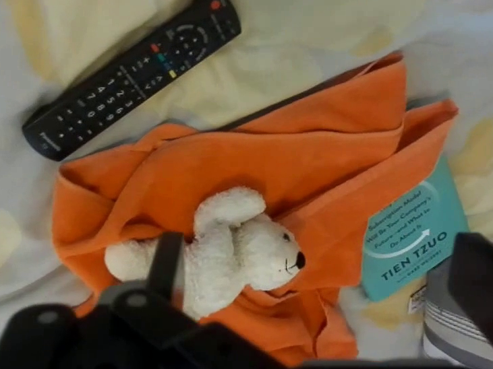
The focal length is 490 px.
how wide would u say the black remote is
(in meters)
Approximately 0.048 m
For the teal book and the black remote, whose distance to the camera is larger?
The teal book
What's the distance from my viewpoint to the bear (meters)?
Approximately 0.455 m
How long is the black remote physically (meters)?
Approximately 0.218 m
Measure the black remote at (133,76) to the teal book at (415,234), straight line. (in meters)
Approximately 0.409 m
